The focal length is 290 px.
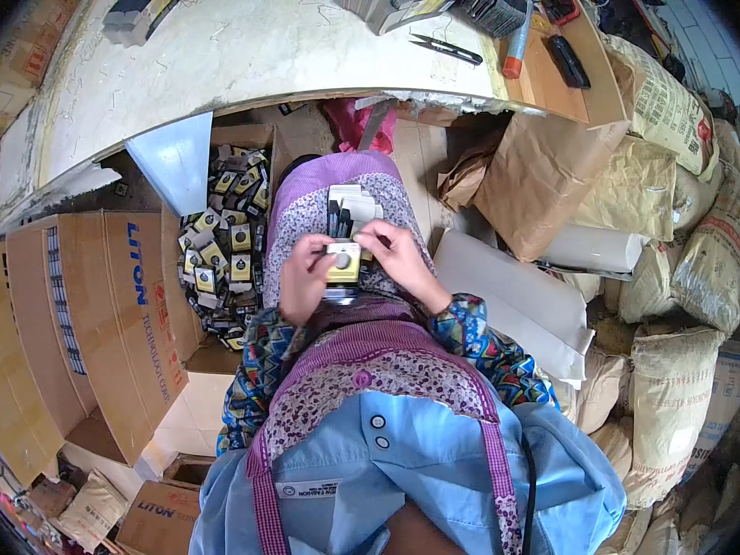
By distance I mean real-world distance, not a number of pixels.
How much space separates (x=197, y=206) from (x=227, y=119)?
2.184ft

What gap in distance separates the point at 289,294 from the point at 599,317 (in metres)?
1.368

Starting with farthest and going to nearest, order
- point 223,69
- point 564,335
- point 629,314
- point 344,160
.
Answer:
point 629,314, point 564,335, point 344,160, point 223,69

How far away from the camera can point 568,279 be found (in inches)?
39.99

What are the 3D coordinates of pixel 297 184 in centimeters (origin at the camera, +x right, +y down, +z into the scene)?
(-12.6, -16.3, 46.8)

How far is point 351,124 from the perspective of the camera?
0.791 meters

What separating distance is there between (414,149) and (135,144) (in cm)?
93.1

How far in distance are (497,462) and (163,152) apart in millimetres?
497

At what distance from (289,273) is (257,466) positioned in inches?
9.13

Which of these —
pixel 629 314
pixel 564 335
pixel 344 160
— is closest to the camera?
pixel 344 160

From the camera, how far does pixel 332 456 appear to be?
0.584ft

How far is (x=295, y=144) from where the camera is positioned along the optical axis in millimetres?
899

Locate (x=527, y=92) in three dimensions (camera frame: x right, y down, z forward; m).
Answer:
(0.235, -0.276, 0.311)

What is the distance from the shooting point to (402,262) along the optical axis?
14.77 inches

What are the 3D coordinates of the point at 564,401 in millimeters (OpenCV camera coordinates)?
(534, 336, 593)

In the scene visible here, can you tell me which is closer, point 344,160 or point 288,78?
point 288,78

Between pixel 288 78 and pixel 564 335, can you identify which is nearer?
pixel 288 78

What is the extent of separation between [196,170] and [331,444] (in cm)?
36.8

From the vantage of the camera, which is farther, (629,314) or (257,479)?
(629,314)

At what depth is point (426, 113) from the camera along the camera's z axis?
912 millimetres

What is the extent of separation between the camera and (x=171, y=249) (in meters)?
0.570

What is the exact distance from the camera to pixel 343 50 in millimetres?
269

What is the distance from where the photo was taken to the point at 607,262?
2.380 ft
